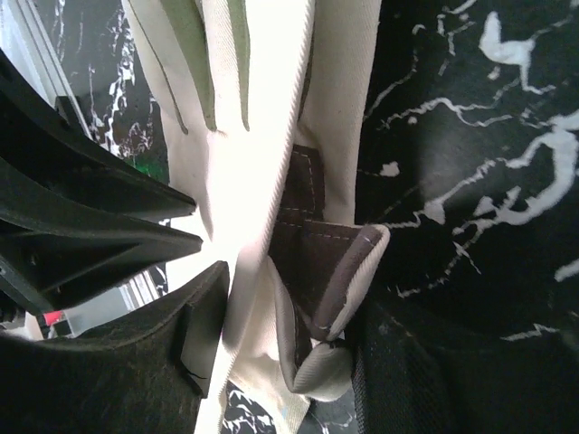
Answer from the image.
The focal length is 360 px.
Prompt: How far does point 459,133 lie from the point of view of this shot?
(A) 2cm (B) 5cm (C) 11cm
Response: (C) 11cm

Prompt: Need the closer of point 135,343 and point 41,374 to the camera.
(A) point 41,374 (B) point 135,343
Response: (A) point 41,374

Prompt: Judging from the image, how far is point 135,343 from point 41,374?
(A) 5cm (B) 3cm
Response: (B) 3cm

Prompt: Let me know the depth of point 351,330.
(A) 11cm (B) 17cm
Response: (A) 11cm

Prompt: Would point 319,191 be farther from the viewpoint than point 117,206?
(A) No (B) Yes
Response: (A) No

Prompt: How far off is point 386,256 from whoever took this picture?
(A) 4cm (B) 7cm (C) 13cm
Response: (C) 13cm

